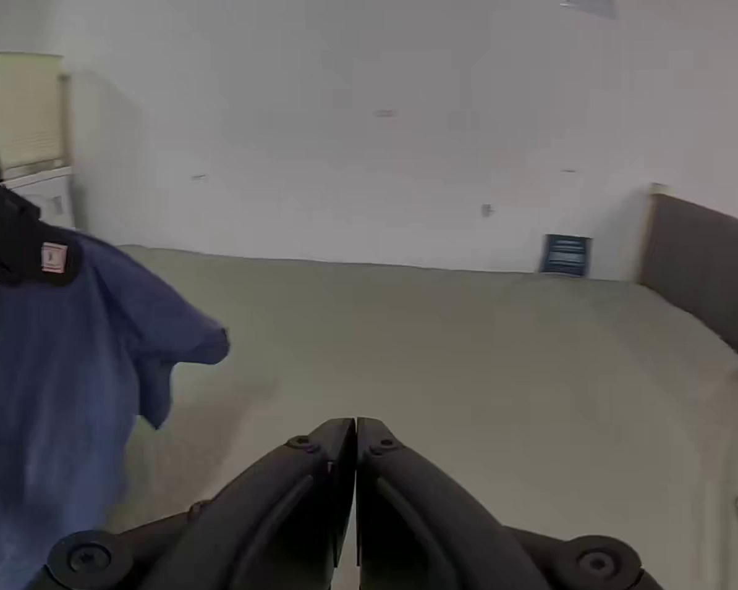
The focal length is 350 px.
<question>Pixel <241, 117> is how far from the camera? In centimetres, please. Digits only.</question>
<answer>98.7</answer>
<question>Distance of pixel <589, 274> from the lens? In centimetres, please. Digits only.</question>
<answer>109.1</answer>
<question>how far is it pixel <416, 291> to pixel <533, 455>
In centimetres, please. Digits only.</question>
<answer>54.3</answer>
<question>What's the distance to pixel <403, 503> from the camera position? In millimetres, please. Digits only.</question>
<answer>69</answer>
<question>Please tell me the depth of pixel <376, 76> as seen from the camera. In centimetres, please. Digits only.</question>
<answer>91.1</answer>
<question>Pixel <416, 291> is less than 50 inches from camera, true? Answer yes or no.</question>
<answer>Yes.</answer>
